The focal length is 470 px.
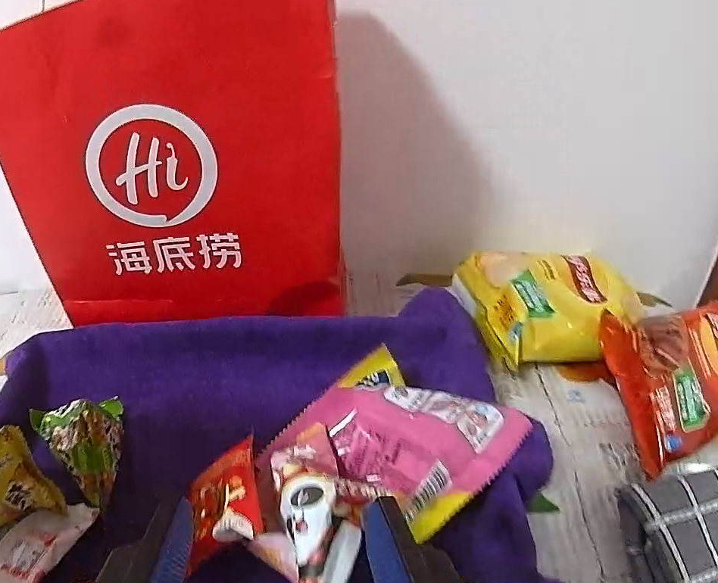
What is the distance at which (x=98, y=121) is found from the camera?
23.6 centimetres

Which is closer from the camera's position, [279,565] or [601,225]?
[279,565]

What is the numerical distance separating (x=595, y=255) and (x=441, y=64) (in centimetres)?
25.3

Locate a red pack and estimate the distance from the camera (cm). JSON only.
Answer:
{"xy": [225, 503], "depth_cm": 19.1}

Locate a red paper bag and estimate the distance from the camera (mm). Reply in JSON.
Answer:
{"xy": [179, 162], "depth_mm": 260}

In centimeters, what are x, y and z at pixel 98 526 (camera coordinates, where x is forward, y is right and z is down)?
(21.2, -14.8, 13.1)

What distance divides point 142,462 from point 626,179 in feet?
1.624

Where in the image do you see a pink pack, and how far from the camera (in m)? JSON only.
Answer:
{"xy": [407, 450], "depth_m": 0.226}

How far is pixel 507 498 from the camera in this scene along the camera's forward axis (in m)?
0.217

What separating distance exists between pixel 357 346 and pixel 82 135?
0.759 feet

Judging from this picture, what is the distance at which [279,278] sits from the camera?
1.040ft

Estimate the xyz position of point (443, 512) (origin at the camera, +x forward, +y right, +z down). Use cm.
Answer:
(20.2, 4.3, 10.3)

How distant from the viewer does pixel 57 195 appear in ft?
0.863

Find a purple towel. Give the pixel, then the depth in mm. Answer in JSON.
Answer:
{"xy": [240, 366], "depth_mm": 320}

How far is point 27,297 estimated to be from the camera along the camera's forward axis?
0.415m

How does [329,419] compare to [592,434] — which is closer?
[329,419]

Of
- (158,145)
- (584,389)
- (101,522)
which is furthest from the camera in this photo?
(584,389)

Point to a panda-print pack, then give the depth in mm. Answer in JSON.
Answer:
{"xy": [316, 525], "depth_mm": 171}

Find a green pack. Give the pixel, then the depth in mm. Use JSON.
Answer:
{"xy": [85, 442], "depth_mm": 214}

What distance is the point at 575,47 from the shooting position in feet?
1.120

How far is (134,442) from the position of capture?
267mm

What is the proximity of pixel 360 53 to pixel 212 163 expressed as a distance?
170mm

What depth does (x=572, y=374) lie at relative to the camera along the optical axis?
0.348m
